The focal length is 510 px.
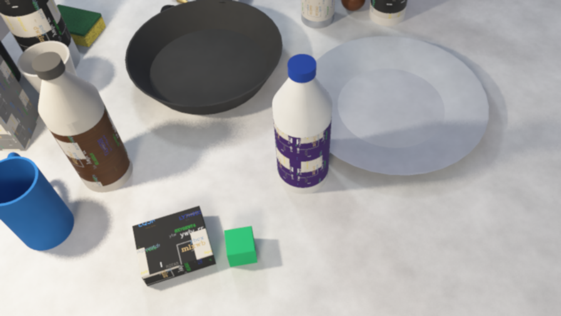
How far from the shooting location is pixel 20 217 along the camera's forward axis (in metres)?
0.567

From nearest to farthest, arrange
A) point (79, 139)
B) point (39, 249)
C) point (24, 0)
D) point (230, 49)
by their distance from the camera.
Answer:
point (79, 139)
point (39, 249)
point (24, 0)
point (230, 49)

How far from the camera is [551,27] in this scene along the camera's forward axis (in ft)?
2.734

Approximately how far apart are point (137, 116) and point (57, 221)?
208 millimetres

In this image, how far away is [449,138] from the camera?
69.4cm

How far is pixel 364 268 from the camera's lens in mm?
600

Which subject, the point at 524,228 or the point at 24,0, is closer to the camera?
the point at 524,228

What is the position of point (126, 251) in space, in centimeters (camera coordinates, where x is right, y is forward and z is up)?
(-19.0, 62.6, -11.5)

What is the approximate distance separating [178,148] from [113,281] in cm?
20.4

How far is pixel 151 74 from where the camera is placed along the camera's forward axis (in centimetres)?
80.1

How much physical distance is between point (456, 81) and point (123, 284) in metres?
0.542

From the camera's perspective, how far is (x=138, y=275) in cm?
60.7

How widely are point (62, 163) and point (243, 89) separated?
280mm

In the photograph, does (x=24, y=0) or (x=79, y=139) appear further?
(x=24, y=0)

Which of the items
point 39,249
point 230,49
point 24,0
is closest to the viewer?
point 39,249

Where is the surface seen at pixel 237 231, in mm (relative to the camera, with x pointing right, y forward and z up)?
(-51, 599, -86)

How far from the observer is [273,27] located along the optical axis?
2.619 ft

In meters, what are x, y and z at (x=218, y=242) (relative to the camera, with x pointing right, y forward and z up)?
(-0.077, 0.628, -0.105)

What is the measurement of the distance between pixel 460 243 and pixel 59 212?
487 millimetres

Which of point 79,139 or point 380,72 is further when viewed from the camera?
point 380,72

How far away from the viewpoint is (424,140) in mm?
702

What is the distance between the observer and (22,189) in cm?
62.4

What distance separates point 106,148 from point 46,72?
0.128 m
